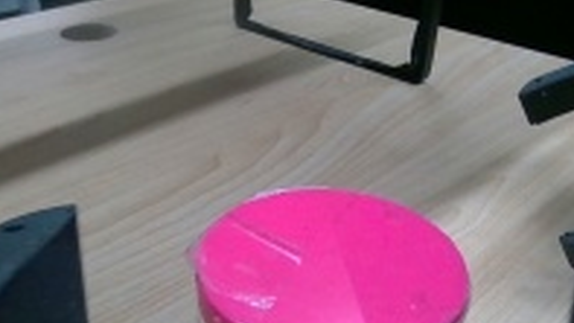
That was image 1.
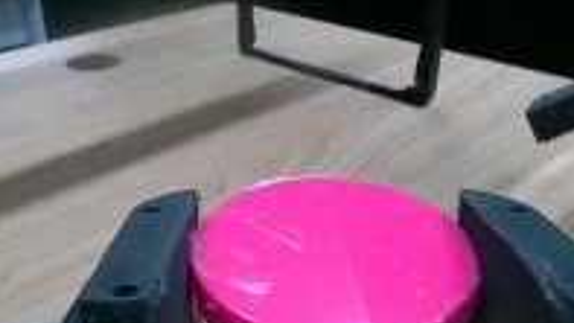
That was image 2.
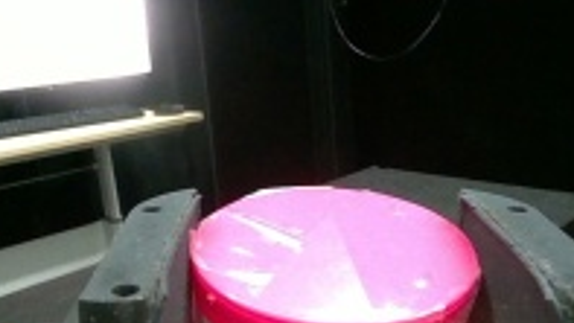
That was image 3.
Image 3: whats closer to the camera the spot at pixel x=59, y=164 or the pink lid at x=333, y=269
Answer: pink lid at x=333, y=269
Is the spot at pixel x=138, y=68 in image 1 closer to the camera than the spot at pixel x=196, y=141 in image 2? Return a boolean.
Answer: false
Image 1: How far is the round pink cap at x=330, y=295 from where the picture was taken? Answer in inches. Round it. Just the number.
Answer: 4
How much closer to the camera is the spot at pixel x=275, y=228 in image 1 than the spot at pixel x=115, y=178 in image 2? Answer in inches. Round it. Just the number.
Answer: 11
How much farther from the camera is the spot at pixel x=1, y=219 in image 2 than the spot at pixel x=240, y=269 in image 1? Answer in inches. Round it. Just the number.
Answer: 9
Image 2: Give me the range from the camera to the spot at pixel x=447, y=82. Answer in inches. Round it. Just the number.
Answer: 21
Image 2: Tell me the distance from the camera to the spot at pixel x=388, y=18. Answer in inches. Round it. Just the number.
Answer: 59
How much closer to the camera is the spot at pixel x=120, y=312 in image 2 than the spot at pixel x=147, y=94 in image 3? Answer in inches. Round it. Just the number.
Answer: 86
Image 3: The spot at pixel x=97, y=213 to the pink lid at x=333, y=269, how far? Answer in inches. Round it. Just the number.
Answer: 84
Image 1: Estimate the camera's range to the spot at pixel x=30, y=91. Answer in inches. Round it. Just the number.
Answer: 18
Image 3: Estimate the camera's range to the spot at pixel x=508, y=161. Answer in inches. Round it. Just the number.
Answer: 55
